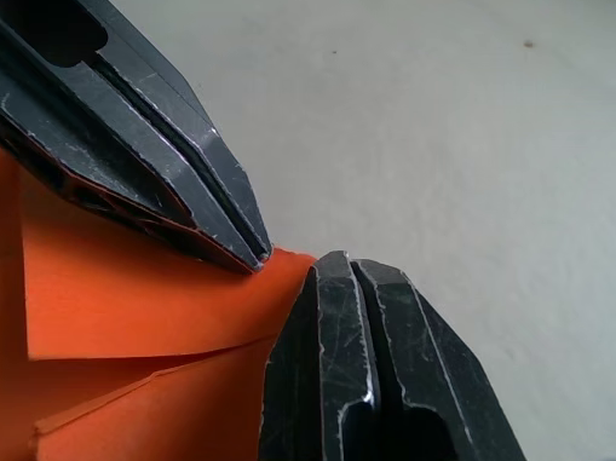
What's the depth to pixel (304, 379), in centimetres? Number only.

6.4

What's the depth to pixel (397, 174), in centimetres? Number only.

12.3

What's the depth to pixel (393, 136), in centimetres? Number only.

13.0

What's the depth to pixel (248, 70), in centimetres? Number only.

14.3

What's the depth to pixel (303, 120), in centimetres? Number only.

13.3

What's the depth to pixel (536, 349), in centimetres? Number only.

9.9

